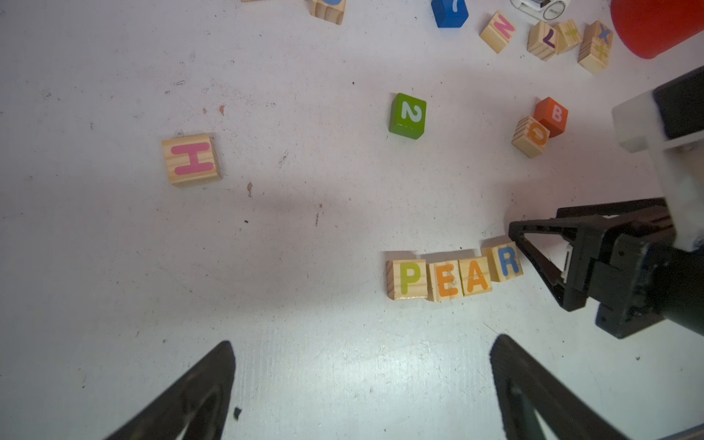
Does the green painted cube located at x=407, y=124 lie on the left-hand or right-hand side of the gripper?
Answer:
right
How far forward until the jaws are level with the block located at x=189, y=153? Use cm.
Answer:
10.9 cm
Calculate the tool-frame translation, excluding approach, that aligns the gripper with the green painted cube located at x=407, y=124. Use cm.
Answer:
right by 4.9 cm; up by 5.7 cm
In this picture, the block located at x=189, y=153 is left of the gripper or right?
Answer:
left
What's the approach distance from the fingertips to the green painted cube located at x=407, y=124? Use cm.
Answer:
16.9 cm
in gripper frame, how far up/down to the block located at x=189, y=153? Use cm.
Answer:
up by 4.7 cm
